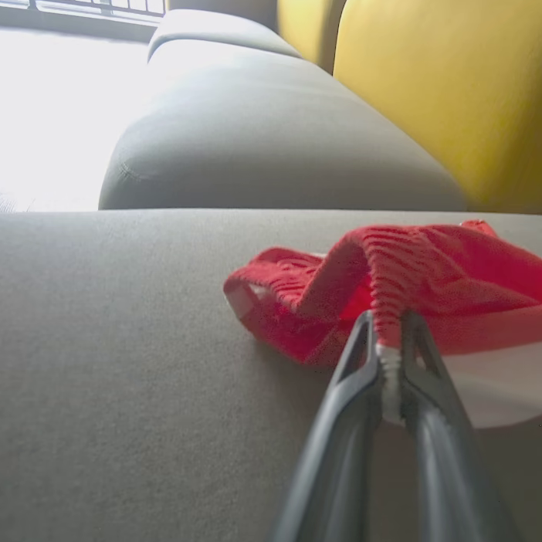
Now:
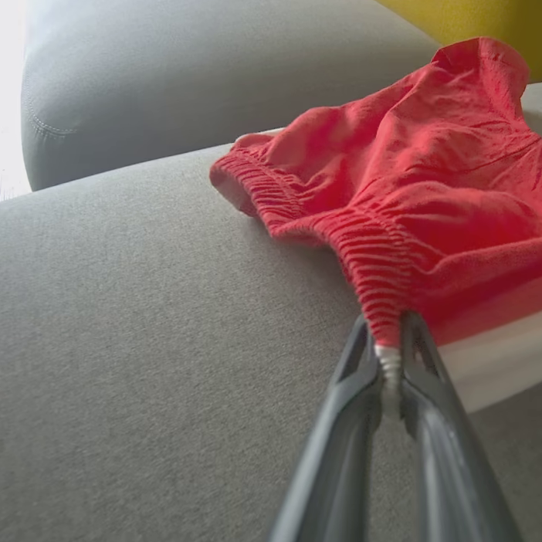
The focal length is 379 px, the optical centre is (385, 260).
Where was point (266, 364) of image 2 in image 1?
[241, 346]
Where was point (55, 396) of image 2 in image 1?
[86, 331]
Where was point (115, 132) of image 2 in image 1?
[179, 186]
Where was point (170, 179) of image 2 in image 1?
[212, 220]
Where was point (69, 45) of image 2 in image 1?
[165, 120]
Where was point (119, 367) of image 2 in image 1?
[136, 324]
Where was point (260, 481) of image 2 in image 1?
[210, 416]
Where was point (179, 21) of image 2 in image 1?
[252, 121]
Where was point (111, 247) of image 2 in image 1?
[156, 252]
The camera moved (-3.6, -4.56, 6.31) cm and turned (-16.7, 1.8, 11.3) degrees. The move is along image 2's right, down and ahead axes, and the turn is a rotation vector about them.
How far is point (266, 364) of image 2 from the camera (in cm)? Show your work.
Same point in image 1: (241, 346)
Lens distortion: small
With the camera's turn undone = (241, 346) rotated by (16.7, -1.8, -11.3) degrees = (241, 262)
Disparity in y = 262 - 364 = -102 px
Pixels from centre = 262 - 260 = 2 px
Depth = (focal length * move down - pixels from centre * move ahead) / disparity = (379 * (-4.56) - 2 * 6.31) / (-102) = (-1728.24 - 12.62) / (-102) = -1740.86 / (-102) = 17.1 cm
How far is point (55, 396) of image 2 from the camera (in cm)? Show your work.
Same point in image 1: (86, 331)
Lens distortion: too large to triangulate
Depth by eye: about 15.7 cm
